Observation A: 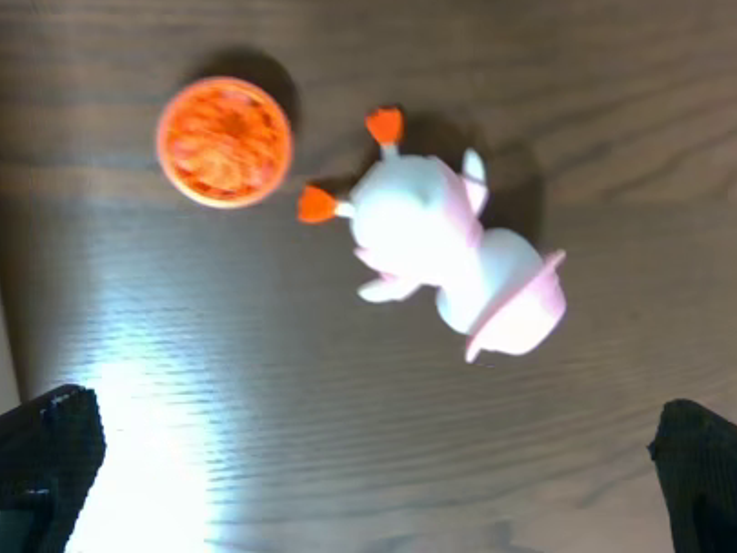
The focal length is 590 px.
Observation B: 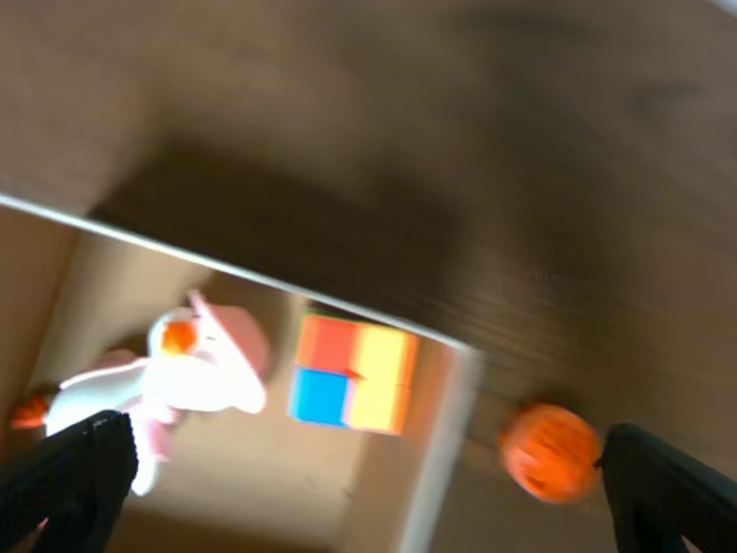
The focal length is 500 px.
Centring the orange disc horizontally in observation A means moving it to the right.
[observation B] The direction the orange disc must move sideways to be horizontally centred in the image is left.
